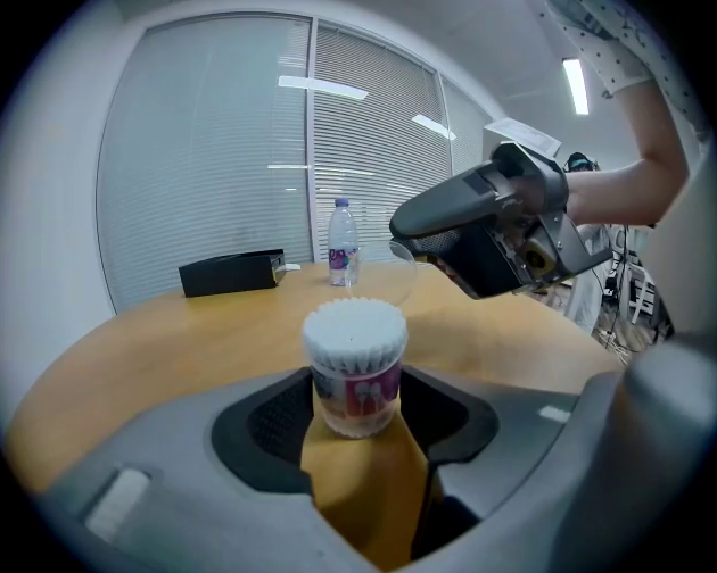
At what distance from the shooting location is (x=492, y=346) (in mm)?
164

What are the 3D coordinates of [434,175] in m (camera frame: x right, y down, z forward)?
(0.556, -0.813, 1.067)

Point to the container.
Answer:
(354,365)

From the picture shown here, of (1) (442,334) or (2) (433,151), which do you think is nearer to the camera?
(1) (442,334)

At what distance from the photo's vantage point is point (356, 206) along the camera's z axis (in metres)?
0.860

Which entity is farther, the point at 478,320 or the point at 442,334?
the point at 478,320

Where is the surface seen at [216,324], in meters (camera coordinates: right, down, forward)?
(-0.227, 0.062, 0.225)

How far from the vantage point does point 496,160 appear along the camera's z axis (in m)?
0.092

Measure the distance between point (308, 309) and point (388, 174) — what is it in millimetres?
969

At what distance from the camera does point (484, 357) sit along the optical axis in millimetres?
150

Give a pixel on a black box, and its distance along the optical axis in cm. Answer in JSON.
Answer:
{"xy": [231, 271], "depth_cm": 35.5}

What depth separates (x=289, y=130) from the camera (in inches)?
23.40

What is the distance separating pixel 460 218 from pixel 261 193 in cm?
80.8

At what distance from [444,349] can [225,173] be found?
36.59 inches

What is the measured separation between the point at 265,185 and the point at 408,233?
2.583 feet

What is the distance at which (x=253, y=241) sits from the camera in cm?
67.5

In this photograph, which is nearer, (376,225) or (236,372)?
(236,372)

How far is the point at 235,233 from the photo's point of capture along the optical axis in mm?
628

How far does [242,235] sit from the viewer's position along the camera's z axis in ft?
2.124
